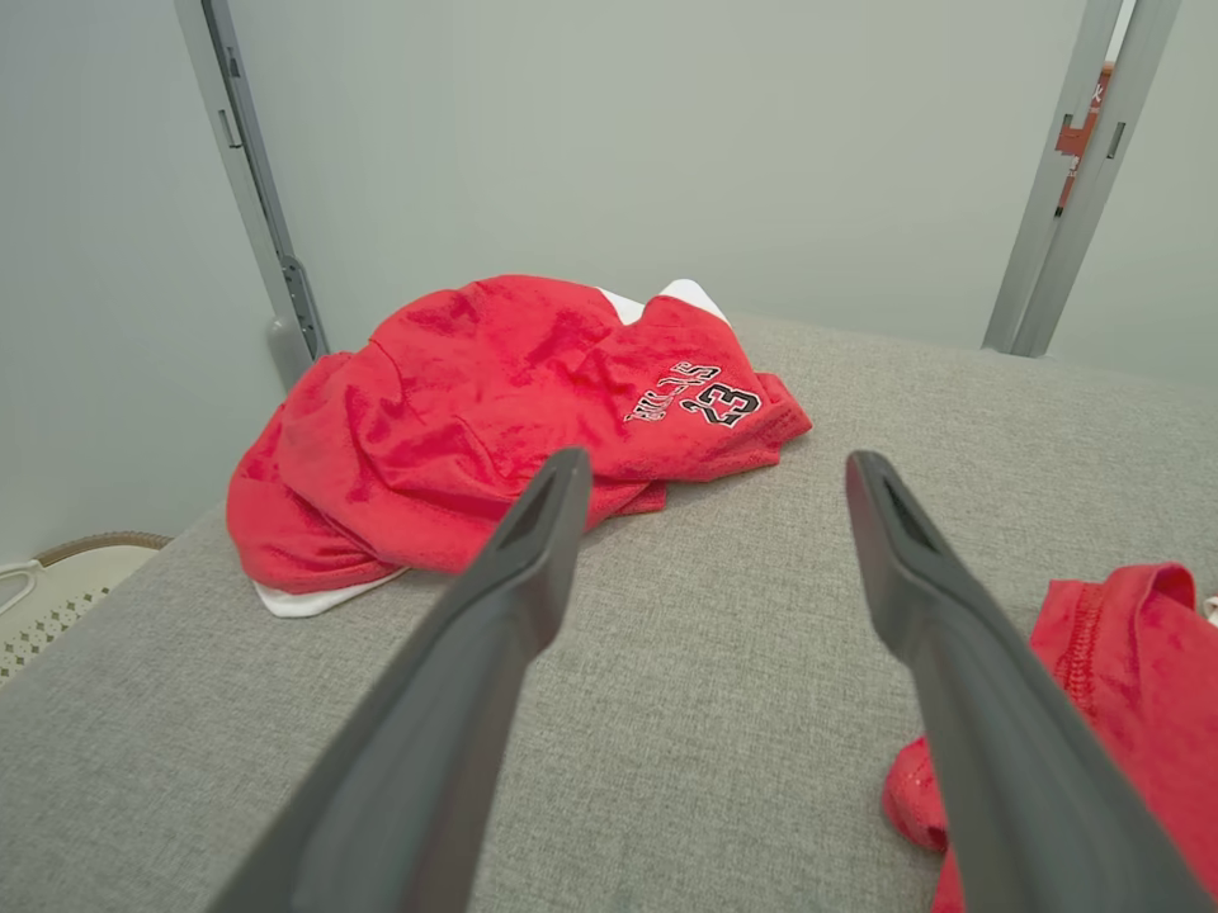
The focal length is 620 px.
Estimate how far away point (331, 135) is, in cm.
76.1
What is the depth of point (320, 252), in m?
0.856
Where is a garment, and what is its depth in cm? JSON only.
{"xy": [522, 365], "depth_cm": 35.7}
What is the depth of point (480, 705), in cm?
6.6
